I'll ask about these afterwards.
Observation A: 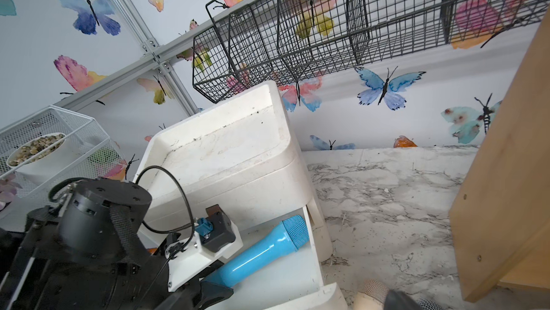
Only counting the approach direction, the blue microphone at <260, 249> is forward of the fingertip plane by 154 mm.
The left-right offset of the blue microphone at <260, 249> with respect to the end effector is 31 mm to the left.
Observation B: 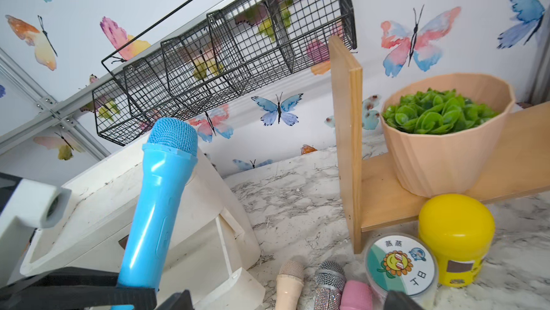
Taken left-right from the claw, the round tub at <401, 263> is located 152 mm to the right.
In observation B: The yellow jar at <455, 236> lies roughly 247 mm from the fingertips.
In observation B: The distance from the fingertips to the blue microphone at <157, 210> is 151 mm.
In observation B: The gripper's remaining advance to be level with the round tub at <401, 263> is 139 mm.
